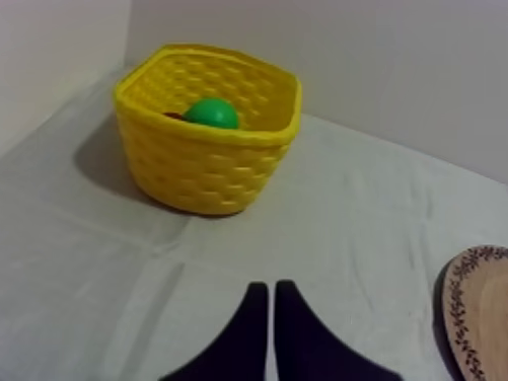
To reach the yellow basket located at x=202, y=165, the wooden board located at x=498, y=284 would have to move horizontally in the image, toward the left.
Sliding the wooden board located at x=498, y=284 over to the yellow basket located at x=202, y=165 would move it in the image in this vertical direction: up.
